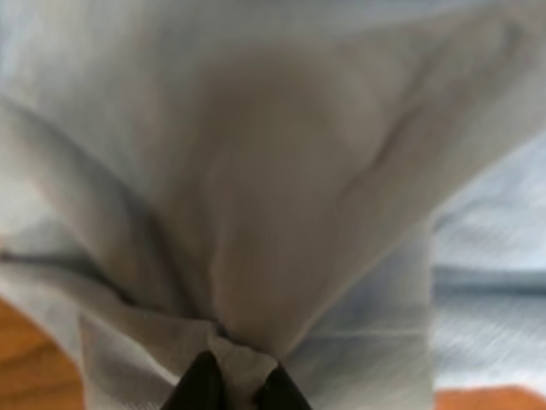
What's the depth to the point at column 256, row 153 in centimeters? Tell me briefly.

Depth: 13.2 cm.

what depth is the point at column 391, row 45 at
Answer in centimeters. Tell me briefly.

The camera is 12.4 cm from the point at column 391, row 45.

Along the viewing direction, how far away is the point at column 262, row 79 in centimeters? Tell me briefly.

It's about 12.7 cm away.

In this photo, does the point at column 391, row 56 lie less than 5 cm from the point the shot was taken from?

nope

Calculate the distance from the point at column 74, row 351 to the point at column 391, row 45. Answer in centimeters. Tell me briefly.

I'd say 13.0 cm.

